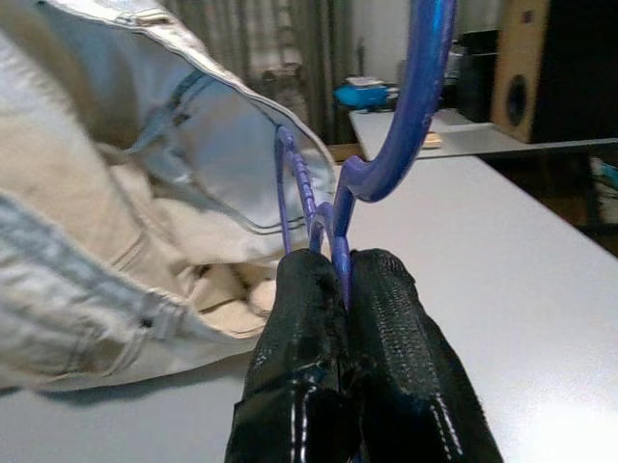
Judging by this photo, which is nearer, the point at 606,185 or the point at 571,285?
the point at 571,285

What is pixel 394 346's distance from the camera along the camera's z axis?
6.1 cm

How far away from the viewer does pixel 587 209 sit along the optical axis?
945 mm

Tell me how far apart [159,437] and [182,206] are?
0.633ft

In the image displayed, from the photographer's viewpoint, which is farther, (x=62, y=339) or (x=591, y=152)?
(x=591, y=152)

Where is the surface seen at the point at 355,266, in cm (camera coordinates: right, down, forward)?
(1.0, 0.9, 8.4)

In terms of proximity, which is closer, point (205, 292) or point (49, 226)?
point (49, 226)

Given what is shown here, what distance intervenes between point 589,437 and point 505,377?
2.33 inches

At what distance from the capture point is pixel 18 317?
0.231m

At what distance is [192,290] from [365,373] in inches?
12.50

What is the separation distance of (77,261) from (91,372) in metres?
0.090

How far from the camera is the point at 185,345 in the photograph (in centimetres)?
27.7

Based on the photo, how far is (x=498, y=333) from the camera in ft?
1.109

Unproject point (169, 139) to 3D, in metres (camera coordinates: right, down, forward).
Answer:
(-0.122, -0.076, 0.335)

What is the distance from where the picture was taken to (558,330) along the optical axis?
13.17 inches

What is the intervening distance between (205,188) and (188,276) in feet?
0.269

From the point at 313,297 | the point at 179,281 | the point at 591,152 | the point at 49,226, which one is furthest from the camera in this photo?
the point at 591,152

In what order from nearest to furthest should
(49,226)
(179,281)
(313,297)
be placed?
(313,297), (49,226), (179,281)

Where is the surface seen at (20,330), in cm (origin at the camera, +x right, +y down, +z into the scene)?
(-17.7, 6.3, 23.5)

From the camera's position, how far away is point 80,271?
0.775 feet

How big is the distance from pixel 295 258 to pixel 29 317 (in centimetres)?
22.8

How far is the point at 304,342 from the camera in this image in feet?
0.198

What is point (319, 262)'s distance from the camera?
8.3 cm
